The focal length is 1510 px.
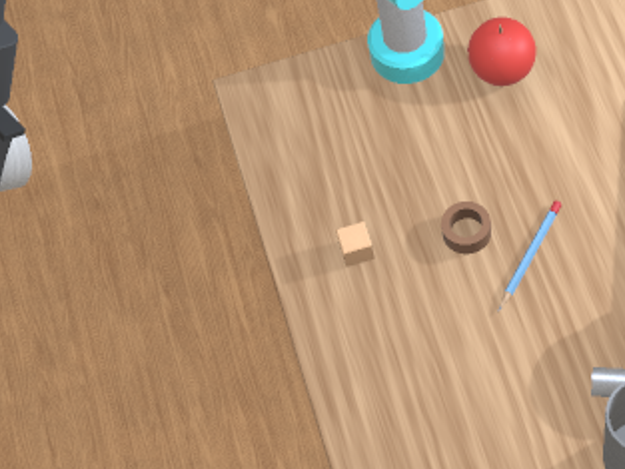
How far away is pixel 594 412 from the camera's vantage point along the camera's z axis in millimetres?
1373

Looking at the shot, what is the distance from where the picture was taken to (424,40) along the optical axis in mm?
1563

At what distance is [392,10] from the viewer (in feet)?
4.935

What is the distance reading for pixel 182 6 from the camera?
2694 millimetres

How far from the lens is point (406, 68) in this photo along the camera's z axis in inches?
61.32
